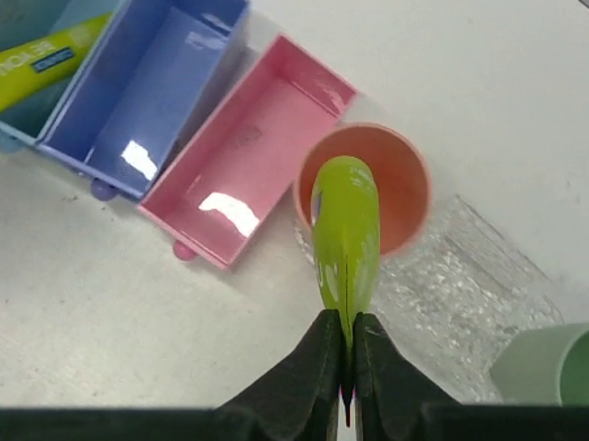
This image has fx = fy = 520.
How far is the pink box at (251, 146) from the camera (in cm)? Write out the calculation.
True size ≈ 17.7 cm
Edges: (174, 250), (316, 61)
Size in the image = √((316 − 174)² + (250 − 61)²) = 236 px
Depth = focal length × true size / size in the image = 520 × 17.7 / 236 = 39.0 cm
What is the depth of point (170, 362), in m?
0.413
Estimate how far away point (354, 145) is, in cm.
34.1
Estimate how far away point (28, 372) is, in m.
0.393
